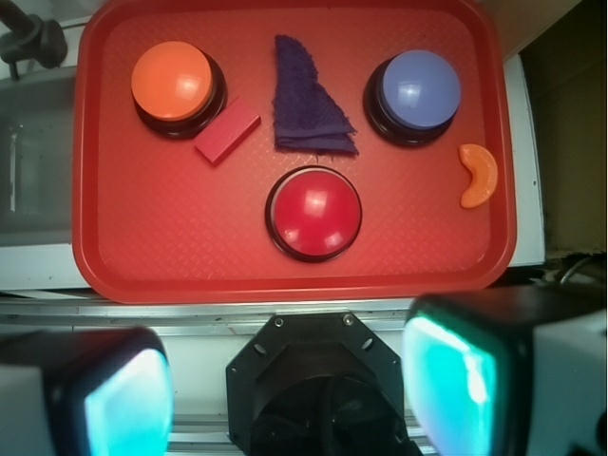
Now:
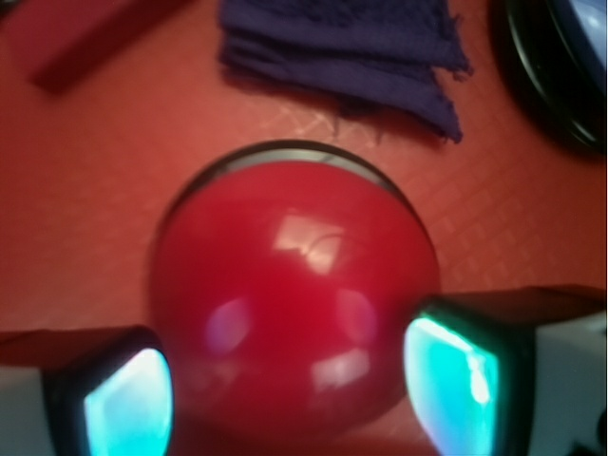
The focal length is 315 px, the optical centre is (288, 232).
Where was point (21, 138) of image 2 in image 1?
[203, 184]
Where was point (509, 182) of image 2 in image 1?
[382, 164]
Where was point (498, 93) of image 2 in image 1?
[372, 133]
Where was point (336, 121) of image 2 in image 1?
[316, 156]
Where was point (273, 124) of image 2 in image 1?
[295, 162]
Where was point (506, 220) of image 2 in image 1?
[385, 178]
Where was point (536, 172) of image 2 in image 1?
[392, 158]
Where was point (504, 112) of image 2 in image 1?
[375, 140]
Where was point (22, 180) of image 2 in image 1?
[207, 199]
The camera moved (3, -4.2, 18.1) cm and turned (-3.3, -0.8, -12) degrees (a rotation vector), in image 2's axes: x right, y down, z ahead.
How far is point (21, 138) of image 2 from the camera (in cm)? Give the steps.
Match in image 1: (203, 184)
Lens distortion: too large to triangulate
Depth by eye ≈ 9.8 cm
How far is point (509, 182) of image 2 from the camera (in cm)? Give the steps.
Match in image 1: (382, 164)
Lens distortion: too large to triangulate
Depth by eye ≈ 10.0 cm
